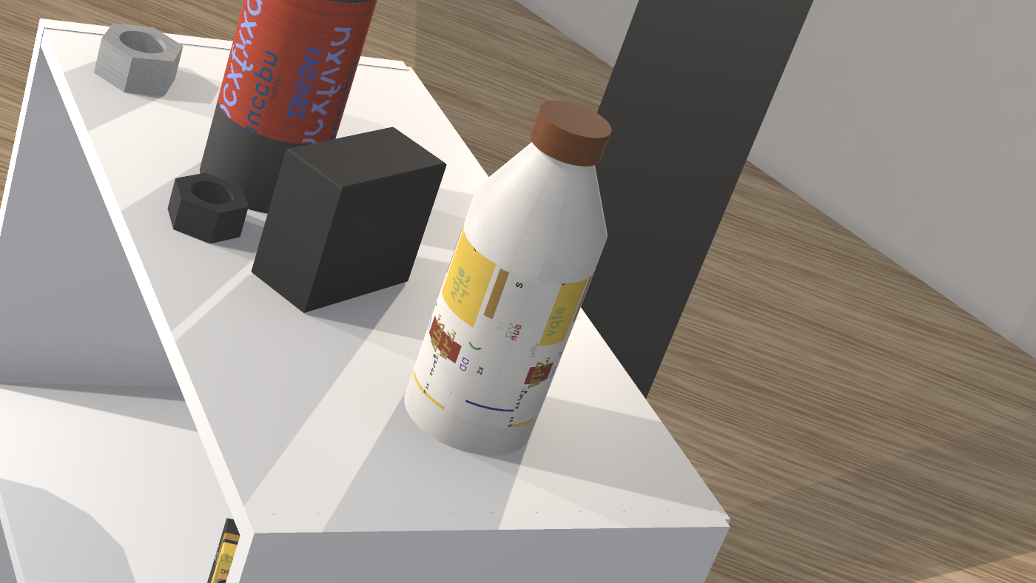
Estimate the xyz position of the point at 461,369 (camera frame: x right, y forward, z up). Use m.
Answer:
(-0.023, 0.783, -0.032)

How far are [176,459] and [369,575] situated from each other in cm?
40.7

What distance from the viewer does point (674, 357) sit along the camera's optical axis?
11.332 ft

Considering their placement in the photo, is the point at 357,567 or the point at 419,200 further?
the point at 419,200

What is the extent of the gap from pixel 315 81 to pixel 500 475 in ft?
0.714

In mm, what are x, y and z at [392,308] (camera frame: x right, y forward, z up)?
(-58, 881, -8)

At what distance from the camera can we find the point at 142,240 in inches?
33.97

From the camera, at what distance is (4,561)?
1.216m

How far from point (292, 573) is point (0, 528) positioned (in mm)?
530

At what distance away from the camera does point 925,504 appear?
10.788 ft

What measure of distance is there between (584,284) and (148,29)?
1.149ft

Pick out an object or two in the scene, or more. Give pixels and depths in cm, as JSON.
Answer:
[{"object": "box", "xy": [347, 217], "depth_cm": 83.7}]

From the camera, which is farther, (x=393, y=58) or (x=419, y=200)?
(x=393, y=58)

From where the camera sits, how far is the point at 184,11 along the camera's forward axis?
13.371 feet

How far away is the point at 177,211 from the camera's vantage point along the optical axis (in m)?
0.876

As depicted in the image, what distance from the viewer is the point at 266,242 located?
0.858 m

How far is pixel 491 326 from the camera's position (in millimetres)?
771

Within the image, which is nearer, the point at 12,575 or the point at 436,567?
the point at 436,567
